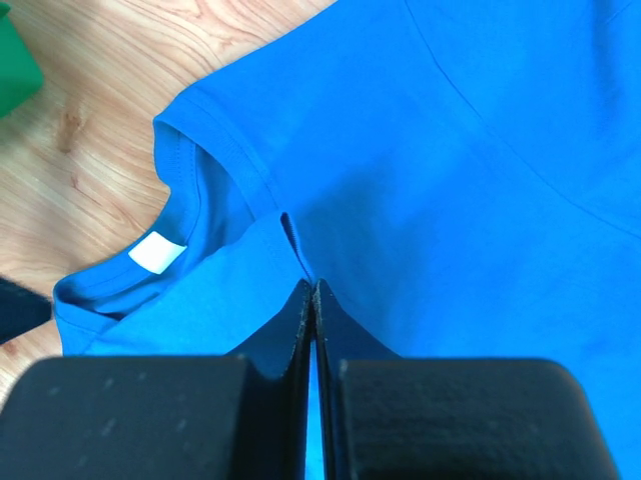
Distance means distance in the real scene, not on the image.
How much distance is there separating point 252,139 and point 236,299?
8.7 centimetres

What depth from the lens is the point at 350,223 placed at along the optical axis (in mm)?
209

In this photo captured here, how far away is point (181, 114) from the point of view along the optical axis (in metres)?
0.196

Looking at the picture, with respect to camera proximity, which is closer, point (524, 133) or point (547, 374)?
point (547, 374)

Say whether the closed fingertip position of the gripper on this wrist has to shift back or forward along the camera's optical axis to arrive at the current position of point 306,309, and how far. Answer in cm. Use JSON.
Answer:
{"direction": "back", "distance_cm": 3.5}

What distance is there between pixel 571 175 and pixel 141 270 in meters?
0.239

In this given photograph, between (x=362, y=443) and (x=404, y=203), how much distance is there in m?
0.183

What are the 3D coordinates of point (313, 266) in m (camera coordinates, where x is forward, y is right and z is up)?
(0.210, -0.001, -0.015)

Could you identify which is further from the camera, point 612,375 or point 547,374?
point 612,375

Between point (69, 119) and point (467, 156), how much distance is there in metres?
0.228

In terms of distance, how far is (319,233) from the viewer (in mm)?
209

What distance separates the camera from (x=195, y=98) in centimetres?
19.7

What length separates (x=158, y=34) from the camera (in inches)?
8.21

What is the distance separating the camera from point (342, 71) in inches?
7.59

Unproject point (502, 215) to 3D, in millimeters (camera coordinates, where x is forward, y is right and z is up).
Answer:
(199, 96, 12)

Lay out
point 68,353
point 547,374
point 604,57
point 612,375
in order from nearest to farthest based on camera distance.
point 547,374 < point 604,57 < point 612,375 < point 68,353

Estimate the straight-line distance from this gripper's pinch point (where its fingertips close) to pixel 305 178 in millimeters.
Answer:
77

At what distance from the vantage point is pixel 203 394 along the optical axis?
32 millimetres

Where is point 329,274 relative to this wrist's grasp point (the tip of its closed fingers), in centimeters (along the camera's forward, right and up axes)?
(6.2, 0.8, 0.1)

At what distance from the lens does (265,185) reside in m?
0.207

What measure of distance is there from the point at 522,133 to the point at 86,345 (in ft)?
0.936

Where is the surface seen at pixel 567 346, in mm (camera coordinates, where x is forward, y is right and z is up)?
(206, 135, -58)

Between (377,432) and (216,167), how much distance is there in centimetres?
19.8

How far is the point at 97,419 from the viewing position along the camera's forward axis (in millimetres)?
31

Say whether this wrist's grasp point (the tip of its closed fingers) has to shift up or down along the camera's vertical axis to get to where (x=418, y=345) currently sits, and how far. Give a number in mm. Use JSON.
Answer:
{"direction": "down", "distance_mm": 40}

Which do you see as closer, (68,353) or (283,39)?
(283,39)

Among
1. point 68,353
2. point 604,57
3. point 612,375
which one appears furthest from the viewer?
point 68,353
